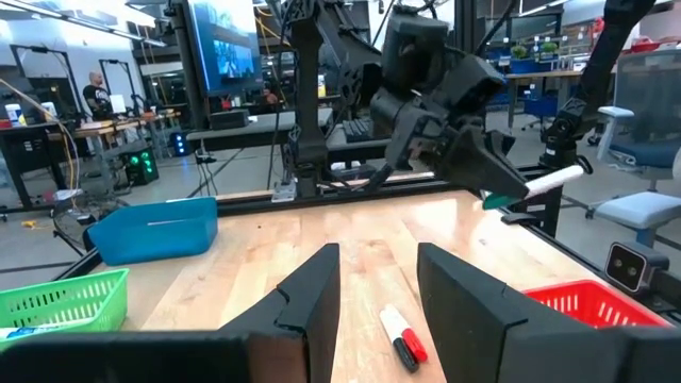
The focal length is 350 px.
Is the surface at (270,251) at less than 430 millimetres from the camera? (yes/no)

no

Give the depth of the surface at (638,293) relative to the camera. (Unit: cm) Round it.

Around 37 centimetres.

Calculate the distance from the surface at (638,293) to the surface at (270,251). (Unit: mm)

Approximately 488 millimetres.

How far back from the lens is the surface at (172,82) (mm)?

Depth: 4551 millimetres.

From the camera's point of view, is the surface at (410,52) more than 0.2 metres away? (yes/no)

yes

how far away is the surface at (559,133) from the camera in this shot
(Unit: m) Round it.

That's 0.80 metres.

